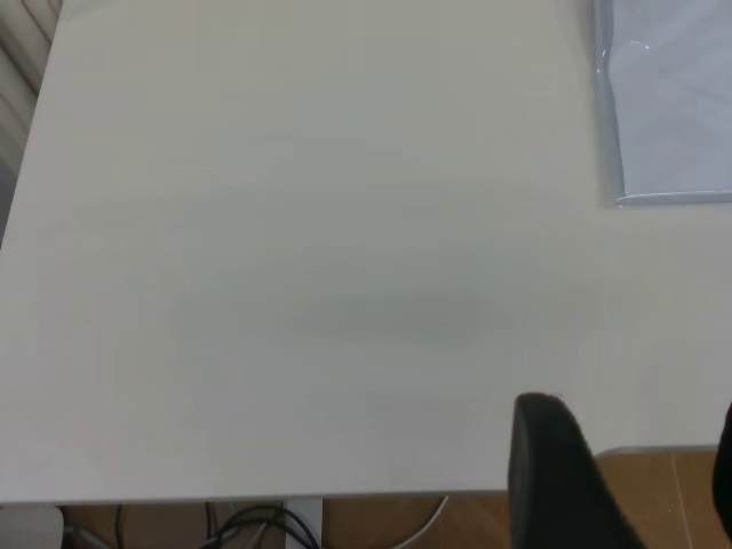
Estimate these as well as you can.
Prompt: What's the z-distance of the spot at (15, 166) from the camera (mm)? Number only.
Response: 641

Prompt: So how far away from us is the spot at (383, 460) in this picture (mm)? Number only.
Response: 456

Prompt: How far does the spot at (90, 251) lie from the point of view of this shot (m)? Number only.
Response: 0.540

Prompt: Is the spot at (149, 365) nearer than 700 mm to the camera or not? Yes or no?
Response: Yes.

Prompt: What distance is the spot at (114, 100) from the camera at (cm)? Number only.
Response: 60.1

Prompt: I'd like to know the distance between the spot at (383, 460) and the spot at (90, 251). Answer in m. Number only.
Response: 0.276

